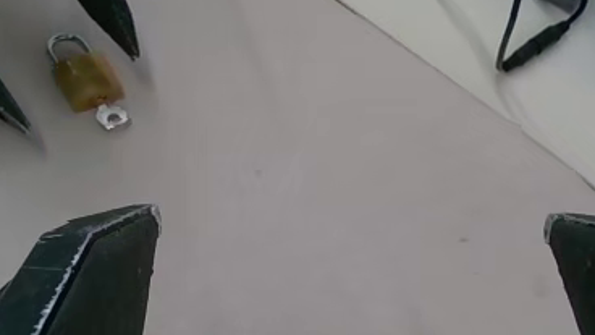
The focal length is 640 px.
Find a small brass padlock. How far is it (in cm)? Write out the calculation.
Pixel: (88, 83)
Edges: (63, 93), (112, 69)
Apparent size = sqrt((112 - 63)**2 + (93 - 69)**2) = 55 px
Actual size ~ 2.4 cm
Distance from the camera = focal length * actual size / apparent size = 640 * 2.4 / 55 = 27.9 cm
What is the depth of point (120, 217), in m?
0.09
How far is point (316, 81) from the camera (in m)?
0.32
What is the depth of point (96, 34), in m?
0.30
